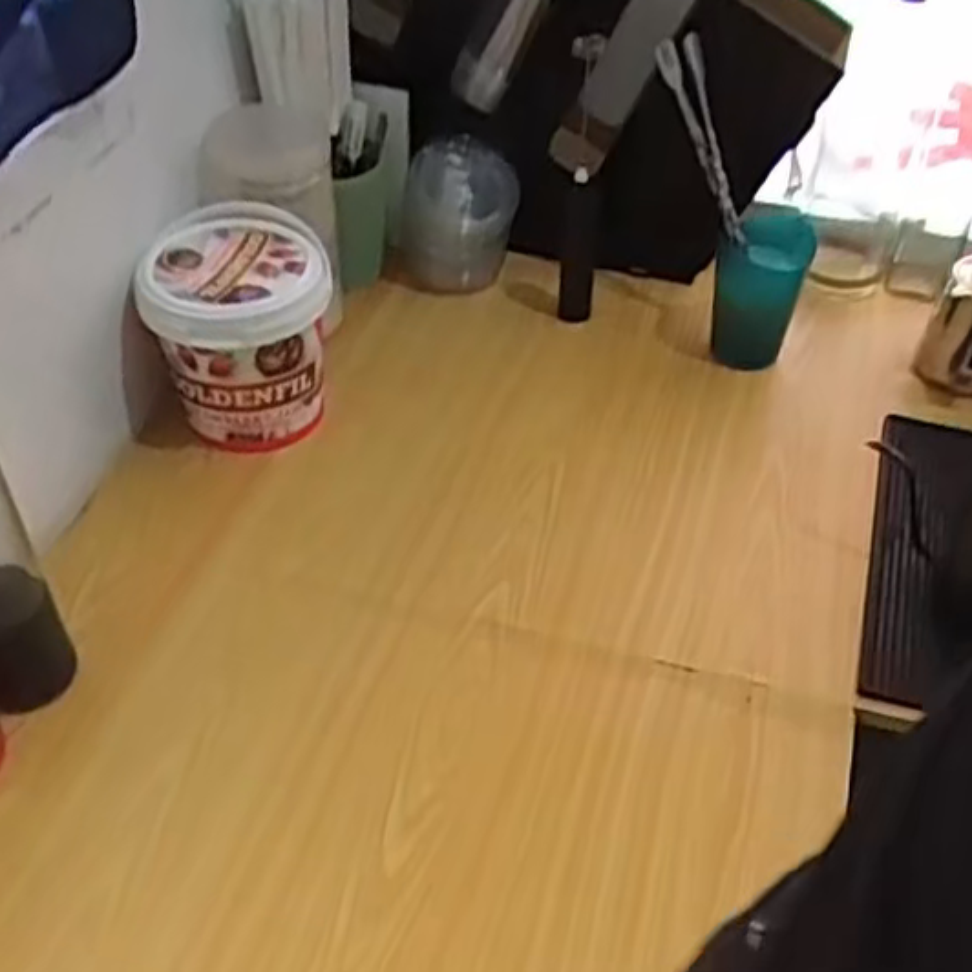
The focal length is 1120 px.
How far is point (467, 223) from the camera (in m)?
0.915
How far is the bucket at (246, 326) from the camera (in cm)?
82.1
